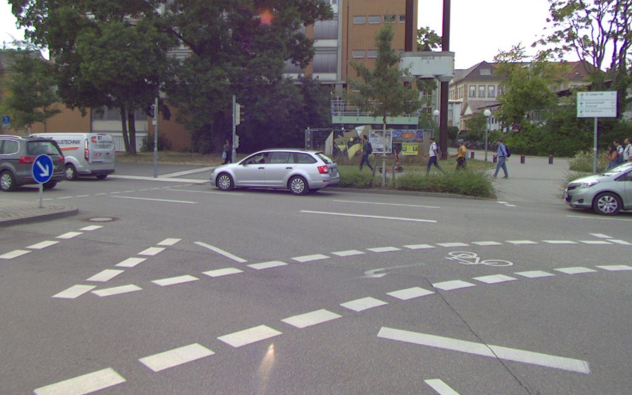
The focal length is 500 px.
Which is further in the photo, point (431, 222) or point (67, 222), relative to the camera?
point (431, 222)

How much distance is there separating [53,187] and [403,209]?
444 inches

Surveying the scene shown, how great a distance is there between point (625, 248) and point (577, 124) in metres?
41.5

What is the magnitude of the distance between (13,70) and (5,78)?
24.7 inches

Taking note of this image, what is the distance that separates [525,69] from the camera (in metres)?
50.1

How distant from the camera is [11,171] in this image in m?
14.4

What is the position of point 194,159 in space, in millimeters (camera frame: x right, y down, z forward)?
(-7398, -2183, 29776)

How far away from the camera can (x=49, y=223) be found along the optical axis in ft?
28.5

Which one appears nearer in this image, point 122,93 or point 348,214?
point 348,214

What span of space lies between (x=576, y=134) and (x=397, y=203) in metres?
37.7

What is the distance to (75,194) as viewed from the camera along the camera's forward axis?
44.7ft

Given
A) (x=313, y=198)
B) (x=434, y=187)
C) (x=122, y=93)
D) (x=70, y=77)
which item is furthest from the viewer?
(x=70, y=77)

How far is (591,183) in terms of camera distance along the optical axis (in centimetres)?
1437

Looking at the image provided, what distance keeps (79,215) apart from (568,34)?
45578mm

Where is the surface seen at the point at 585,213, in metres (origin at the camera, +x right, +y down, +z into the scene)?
(6.54, 0.32, 13.52)

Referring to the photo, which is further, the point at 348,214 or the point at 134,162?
the point at 134,162

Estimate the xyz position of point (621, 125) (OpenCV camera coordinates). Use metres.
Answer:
(25.13, -5.94, 45.38)

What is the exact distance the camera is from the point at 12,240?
7.20m

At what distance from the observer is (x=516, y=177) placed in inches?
876

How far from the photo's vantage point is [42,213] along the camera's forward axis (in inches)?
364

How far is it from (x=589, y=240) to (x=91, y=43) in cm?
2471

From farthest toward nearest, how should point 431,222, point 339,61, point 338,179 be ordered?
point 339,61, point 338,179, point 431,222

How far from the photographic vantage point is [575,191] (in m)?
14.8
